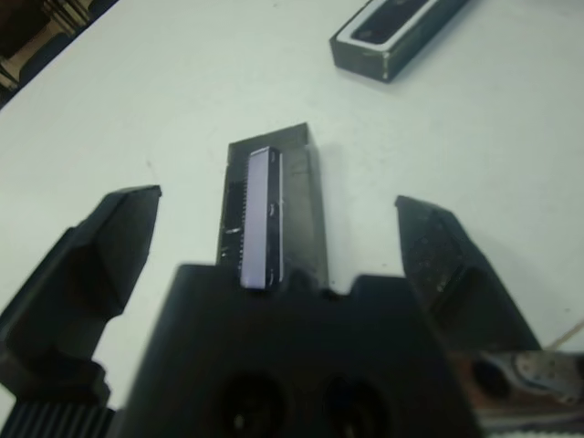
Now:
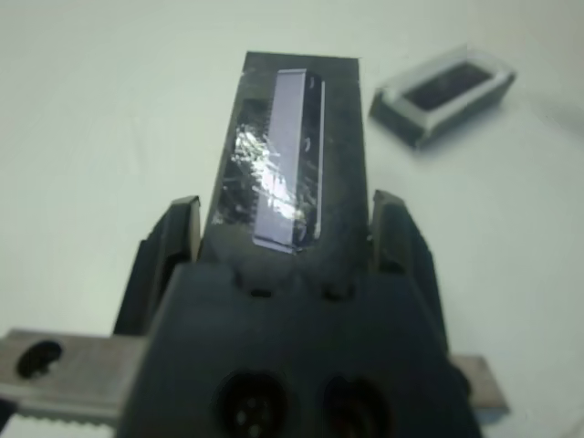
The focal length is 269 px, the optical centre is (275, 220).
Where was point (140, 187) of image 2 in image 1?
hidden
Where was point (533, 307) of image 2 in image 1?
[534, 196]
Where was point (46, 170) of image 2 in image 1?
[89, 199]
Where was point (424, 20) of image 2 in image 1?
out of view
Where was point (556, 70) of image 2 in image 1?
out of view
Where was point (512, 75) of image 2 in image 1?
out of view
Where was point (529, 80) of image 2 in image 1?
out of view
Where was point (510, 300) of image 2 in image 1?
[505, 196]
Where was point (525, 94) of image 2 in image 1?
out of view
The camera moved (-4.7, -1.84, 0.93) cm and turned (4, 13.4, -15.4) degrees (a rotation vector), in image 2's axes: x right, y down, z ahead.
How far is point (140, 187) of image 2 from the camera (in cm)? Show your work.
Match in image 1: hidden, so can't triangulate
Depth by eye ≈ 18.3 cm
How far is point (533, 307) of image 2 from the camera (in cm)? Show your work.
Match in image 1: (534, 196)
Lens distortion: small
Corrected for the turn = (534, 196) rotated by (-4, -13.4, 15.4) degrees = (430, 268)
Parallax in x = 430 - 533 = -103 px
Pixels from centre = 430 - 275 = 155 px
Depth = (focal length × move right - pixels from centre × move ahead) / parallax = (269 × (-4.7) - 155 × 0.93) / (-103) = (-1264.3 - 144.15) / (-103) = -1408.45 / (-103) = 13.7 cm
